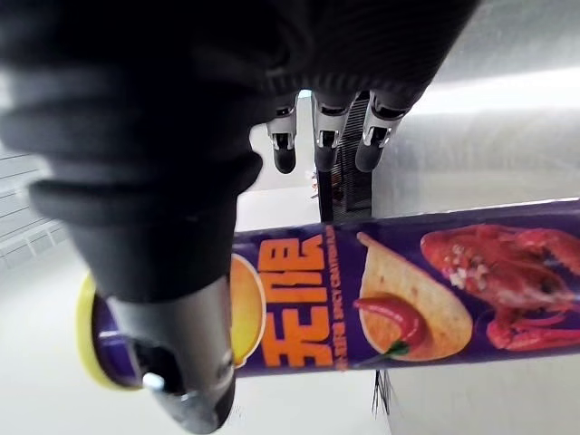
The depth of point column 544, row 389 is 19.0 cm.
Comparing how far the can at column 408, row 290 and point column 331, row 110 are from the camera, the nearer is the can at column 408, row 290.
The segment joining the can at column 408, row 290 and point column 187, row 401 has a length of 7.3 cm.
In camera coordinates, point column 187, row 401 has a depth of 7.1 cm.
